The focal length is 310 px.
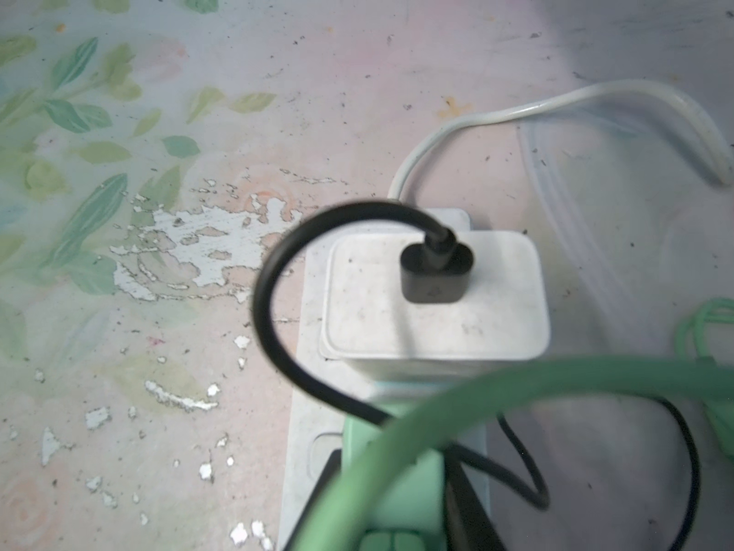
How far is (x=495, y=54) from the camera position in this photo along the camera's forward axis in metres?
0.21

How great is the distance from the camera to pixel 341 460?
0.09 meters

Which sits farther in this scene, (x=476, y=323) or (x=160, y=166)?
(x=160, y=166)

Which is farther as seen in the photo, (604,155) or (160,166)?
(160,166)

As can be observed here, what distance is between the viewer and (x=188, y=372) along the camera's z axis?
0.543 ft

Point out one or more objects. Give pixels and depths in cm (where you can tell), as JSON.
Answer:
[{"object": "green cord", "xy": [559, 381]}, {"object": "strip", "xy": [303, 430], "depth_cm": 14.3}, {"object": "white charger", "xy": [436, 311], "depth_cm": 7.3}]

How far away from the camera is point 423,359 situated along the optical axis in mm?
71

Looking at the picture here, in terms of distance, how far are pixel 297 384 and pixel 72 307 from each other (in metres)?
0.19

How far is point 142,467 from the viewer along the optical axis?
0.15 metres

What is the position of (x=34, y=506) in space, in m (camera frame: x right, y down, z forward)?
(-0.156, 0.102, 0.153)

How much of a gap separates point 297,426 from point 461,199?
0.470 ft

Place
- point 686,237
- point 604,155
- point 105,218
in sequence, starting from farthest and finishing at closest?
point 105,218 → point 604,155 → point 686,237

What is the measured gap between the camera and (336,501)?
68 millimetres

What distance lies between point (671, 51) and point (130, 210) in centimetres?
36.2

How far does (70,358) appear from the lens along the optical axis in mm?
175

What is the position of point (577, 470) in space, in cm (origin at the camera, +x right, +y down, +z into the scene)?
(9.6, 8.3, 13.1)

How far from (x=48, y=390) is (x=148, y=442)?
6.3 cm

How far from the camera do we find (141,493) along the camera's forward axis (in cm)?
14.9
